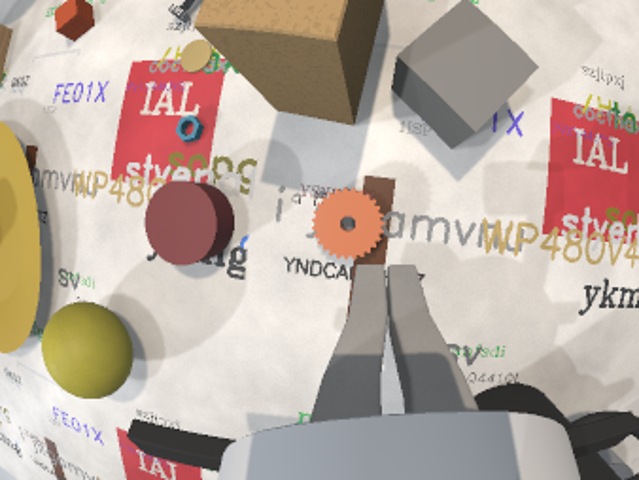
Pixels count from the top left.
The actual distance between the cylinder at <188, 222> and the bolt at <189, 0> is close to 13 centimeters.
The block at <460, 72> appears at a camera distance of 12 centimeters.
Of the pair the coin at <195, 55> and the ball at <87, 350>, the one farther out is the coin.
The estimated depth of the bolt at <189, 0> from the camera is 17 centimeters.
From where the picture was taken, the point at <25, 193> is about 19 centimeters away.
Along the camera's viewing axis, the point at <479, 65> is 12 centimeters out.
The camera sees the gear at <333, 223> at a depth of 16 centimeters.
